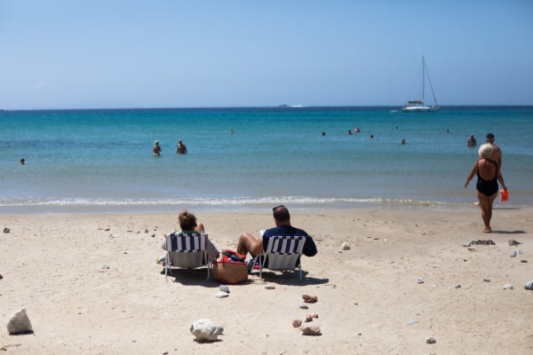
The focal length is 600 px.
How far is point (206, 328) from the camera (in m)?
5.57
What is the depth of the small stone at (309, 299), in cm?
691.4
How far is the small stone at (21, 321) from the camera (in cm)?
567.6
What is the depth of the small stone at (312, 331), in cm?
575.4
